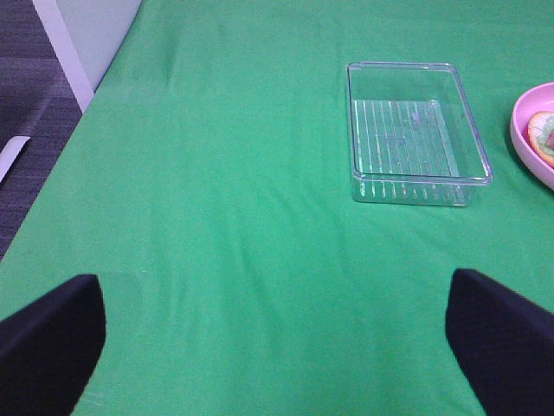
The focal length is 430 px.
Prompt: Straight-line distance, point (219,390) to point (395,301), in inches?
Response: 6.6 in

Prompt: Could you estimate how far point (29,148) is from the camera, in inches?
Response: 61.7 in

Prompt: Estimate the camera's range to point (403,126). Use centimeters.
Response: 53.3 cm

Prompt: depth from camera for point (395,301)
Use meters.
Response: 0.383 m

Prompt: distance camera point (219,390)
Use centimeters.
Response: 33.6 cm

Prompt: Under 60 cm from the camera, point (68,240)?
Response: Yes

